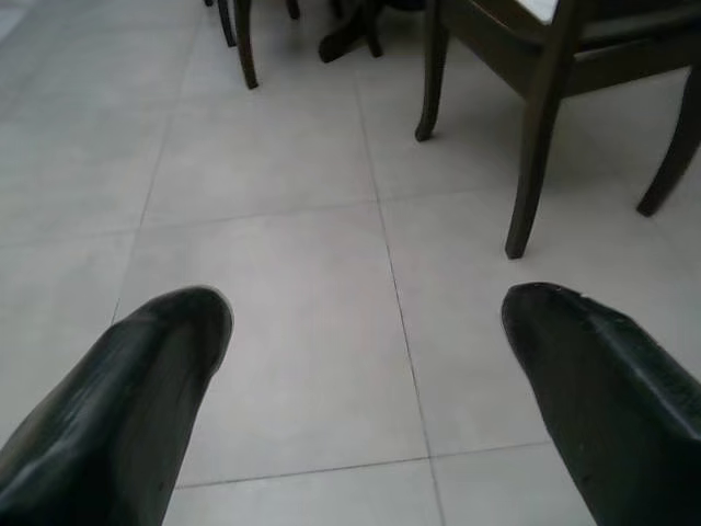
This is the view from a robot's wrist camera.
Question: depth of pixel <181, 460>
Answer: About 8.4 cm.

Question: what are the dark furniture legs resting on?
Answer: They're resting on the pale tiled floor.

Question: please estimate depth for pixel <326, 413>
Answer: About 73.3 cm.

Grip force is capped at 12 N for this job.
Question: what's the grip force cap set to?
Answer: The grip force cap is 12 N.

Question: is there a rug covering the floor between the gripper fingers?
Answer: No, the floor there is bare tile.

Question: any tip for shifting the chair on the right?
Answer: Lift it, don't drag it

